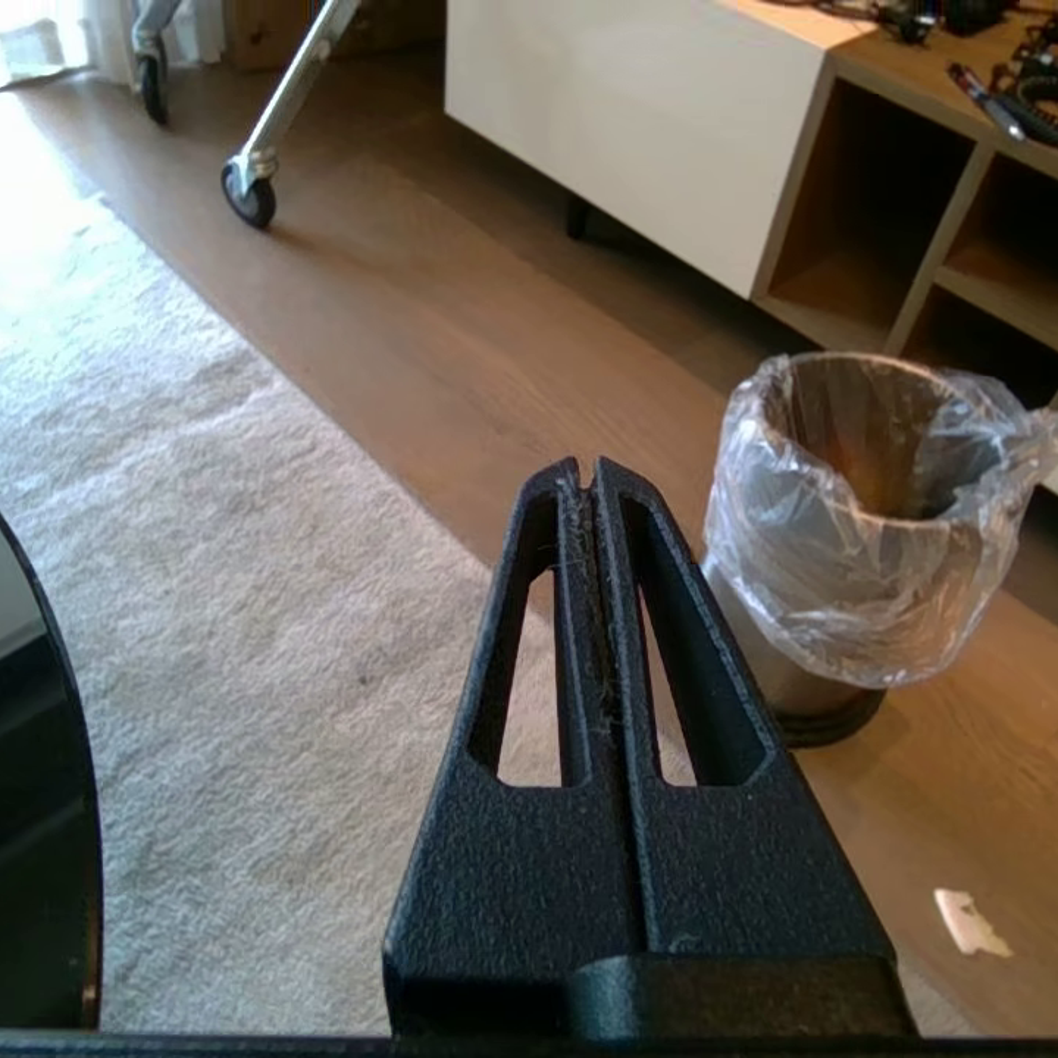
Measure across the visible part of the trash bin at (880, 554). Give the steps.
Actual size ≈ 21.7 cm
Opposite edges: (716, 472), (985, 607)
Size in the image = √((985 − 716)² + (607 − 472)²) = 301 px
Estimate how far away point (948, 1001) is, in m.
0.778
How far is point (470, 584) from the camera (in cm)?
102.4
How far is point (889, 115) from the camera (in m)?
1.058
